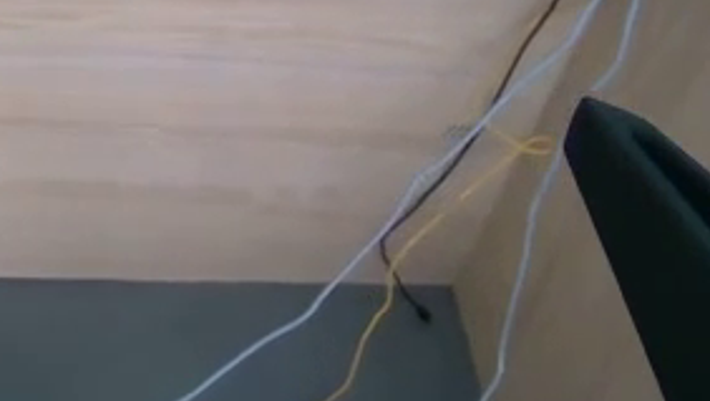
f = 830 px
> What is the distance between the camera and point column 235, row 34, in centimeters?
The camera is 92.7 cm from point column 235, row 34.
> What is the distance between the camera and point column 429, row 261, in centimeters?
The camera is 128.8 cm from point column 429, row 261.
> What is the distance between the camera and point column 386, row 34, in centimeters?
The camera is 96.8 cm from point column 386, row 34.
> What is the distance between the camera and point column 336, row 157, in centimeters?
The camera is 110.3 cm from point column 336, row 157.
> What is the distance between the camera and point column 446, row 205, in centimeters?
The camera is 120.2 cm from point column 446, row 205.
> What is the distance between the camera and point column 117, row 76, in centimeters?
The camera is 94.2 cm from point column 117, row 76.
